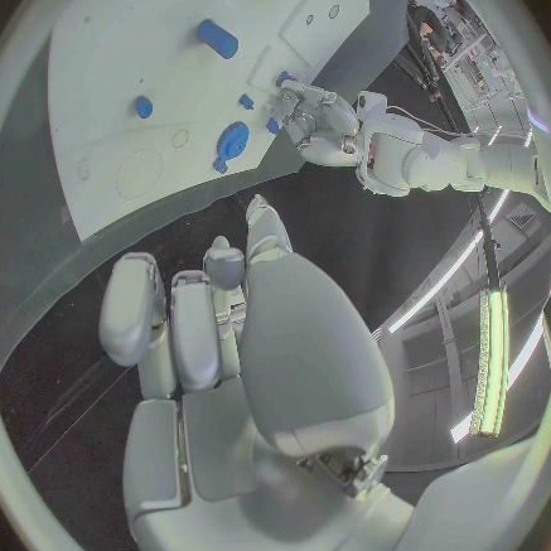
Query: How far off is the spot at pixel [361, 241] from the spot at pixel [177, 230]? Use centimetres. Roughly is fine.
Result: 106 centimetres.
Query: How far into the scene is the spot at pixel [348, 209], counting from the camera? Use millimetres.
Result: 954 millimetres.
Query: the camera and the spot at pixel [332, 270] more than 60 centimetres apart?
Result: Yes.
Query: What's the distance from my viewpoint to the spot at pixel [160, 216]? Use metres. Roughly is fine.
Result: 0.25 metres.
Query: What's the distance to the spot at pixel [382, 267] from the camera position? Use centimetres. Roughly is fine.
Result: 99 centimetres.
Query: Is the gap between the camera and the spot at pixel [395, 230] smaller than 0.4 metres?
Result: No.
